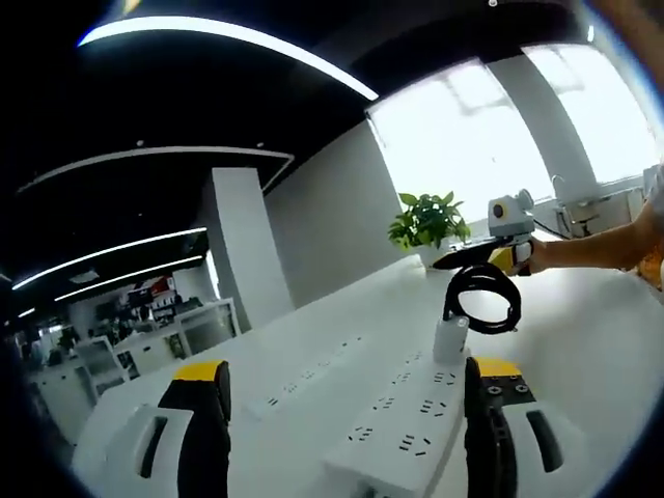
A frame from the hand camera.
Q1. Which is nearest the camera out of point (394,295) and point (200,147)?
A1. point (394,295)

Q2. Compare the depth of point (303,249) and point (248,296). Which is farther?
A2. point (303,249)

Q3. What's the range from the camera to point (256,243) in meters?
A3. about 2.55 m

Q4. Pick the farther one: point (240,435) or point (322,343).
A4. point (322,343)

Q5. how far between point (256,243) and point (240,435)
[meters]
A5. about 2.57 m

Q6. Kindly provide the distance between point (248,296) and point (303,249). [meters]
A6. about 1.24 m

